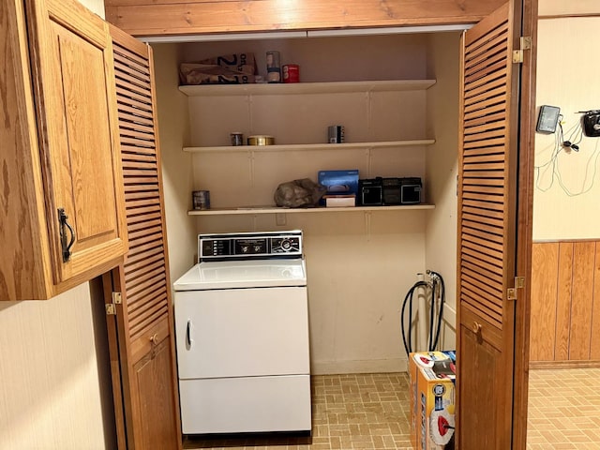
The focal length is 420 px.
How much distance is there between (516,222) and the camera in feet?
5.11

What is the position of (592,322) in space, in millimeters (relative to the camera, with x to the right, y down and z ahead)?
(2233, 747, 3205)

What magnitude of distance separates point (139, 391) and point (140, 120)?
1133 mm

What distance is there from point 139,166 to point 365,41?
2.14 meters

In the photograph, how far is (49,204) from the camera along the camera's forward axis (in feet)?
3.24

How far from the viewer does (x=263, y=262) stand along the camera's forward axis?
117 inches

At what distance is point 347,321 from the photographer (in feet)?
11.1

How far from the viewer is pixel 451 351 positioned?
259cm

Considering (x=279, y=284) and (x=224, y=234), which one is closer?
(x=279, y=284)

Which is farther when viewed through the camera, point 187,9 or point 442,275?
point 442,275

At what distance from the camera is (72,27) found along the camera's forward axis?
3.62ft

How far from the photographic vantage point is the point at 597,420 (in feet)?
8.45

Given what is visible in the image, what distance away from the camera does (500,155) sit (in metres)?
1.57

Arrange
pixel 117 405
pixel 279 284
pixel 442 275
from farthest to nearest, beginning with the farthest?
1. pixel 442 275
2. pixel 279 284
3. pixel 117 405

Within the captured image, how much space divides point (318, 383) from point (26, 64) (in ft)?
9.56

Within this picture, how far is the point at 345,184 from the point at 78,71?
2258mm

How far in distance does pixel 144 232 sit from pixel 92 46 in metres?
0.80

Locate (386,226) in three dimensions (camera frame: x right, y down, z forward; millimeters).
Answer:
(680, 11, 3297)

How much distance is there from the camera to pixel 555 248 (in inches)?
124

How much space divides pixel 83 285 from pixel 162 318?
1.69 ft

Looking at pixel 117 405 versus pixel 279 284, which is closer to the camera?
pixel 117 405

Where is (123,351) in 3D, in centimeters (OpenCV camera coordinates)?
(-69, 49, 165)

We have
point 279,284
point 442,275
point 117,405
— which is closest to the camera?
point 117,405
